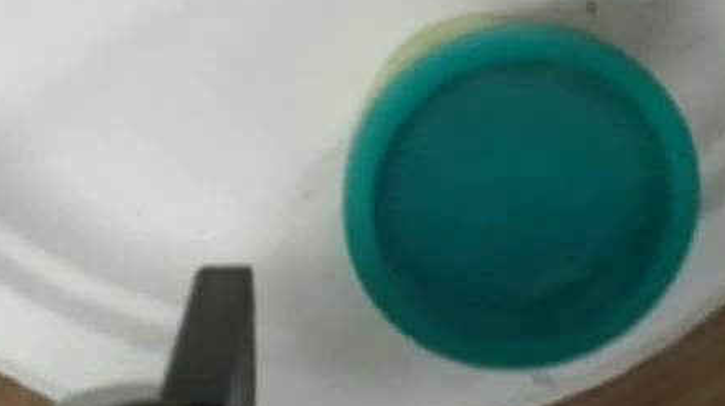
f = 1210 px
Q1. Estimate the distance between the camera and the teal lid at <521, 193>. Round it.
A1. Somewhere near 0.17 m.

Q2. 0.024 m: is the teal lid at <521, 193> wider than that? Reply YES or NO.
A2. YES.

